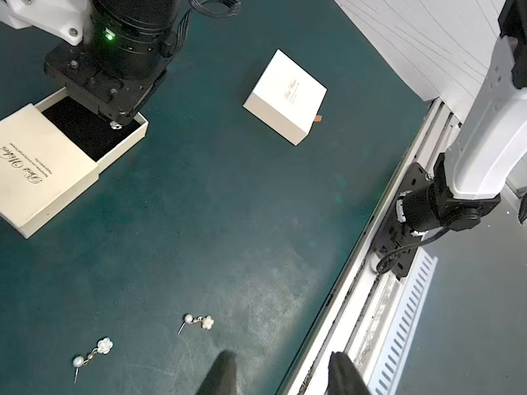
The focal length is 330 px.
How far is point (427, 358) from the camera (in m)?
0.46
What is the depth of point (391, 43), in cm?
66.3
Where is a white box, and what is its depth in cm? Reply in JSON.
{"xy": [284, 101], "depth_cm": 43.4}
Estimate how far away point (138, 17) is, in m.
0.20
